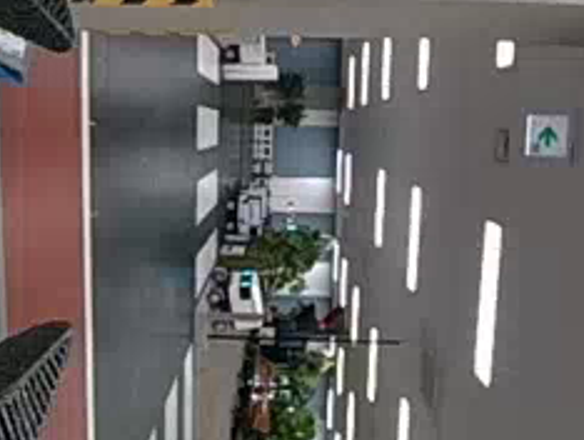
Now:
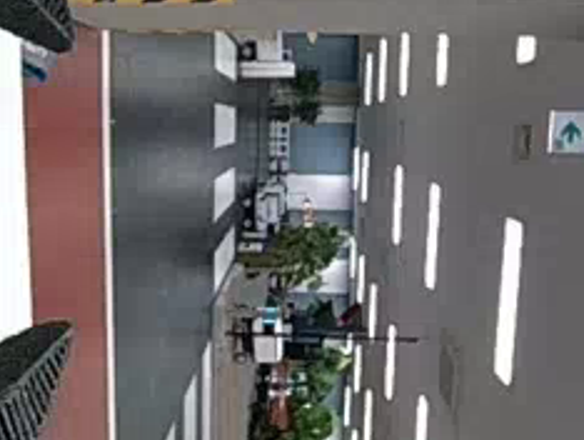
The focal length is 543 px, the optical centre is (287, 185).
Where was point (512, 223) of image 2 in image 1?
[492, 226]
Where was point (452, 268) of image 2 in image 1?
[434, 271]
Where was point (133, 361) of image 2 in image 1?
[113, 365]
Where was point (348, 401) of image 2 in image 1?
[330, 404]
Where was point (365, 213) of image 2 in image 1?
[348, 216]
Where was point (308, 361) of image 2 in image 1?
[290, 364]
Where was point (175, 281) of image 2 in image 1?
[157, 283]
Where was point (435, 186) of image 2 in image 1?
[417, 189]
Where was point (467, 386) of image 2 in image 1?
[448, 388]
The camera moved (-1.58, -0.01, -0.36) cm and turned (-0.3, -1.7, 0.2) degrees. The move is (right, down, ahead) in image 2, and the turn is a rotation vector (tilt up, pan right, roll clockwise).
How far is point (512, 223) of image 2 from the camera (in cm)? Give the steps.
Match in image 1: (492, 226)
Lens distortion: small
With the camera's turn undone = (492, 226) rotated by (0.3, 1.7, -0.2) degrees = (511, 223)
Shift in x = 511 − 512 = -1 px, too small to triangulate
Depth by eye ≈ 403.4 cm
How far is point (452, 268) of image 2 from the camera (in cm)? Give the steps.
Match in image 1: (434, 271)
Lens distortion: small
With the camera's turn undone = (434, 271) rotated by (0.3, 1.7, -0.2) degrees = (452, 268)
Shift in x = 452 − 452 = 0 px, too small to triangulate
Depth by eye ≈ 565.2 cm
